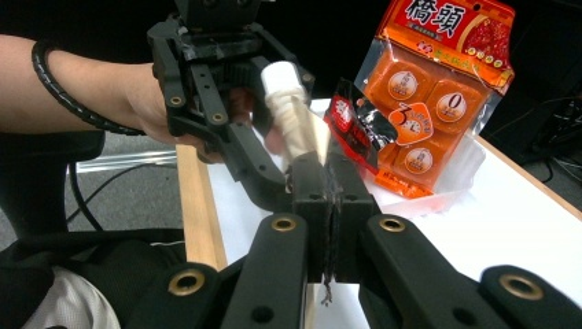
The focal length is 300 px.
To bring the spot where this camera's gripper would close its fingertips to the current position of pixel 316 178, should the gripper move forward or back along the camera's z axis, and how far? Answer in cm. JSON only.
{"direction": "back", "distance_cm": 2.0}

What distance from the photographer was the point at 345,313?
0.294 m

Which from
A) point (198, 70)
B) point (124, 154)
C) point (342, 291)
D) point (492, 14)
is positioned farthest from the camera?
point (124, 154)

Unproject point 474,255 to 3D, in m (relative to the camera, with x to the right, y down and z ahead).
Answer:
(0.226, 0.113, 0.364)

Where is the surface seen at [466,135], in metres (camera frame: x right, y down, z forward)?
(0.235, -0.039, 0.398)

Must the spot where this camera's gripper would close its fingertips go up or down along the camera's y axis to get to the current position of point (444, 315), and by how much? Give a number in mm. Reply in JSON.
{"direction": "down", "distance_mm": 18}

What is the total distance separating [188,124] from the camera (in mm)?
157

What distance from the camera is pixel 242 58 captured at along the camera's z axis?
7.24 inches

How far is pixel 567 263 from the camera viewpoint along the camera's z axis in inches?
14.57

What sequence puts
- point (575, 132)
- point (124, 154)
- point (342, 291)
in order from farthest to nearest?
point (575, 132), point (124, 154), point (342, 291)

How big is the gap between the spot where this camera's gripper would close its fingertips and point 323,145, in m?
0.023

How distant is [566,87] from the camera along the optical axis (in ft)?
4.079

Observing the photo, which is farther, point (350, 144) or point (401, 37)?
point (401, 37)

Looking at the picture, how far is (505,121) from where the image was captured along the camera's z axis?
4.696ft

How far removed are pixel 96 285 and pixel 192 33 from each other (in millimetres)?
304

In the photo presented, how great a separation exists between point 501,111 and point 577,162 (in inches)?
27.90

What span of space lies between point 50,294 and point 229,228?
18.1 centimetres

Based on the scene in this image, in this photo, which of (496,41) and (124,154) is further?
(124,154)

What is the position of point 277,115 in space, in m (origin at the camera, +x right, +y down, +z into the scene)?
(-0.007, -0.026, 0.160)

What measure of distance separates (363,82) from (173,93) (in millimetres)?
301

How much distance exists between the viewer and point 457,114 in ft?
1.250

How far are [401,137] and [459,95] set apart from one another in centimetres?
8.6

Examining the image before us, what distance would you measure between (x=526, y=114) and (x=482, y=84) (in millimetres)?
1310

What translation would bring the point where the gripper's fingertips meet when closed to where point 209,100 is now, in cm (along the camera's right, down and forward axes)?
(-5.2, -4.0, 4.5)

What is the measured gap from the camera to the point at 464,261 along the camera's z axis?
35.7 centimetres

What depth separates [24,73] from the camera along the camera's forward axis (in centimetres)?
28.1

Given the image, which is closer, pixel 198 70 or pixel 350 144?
pixel 198 70
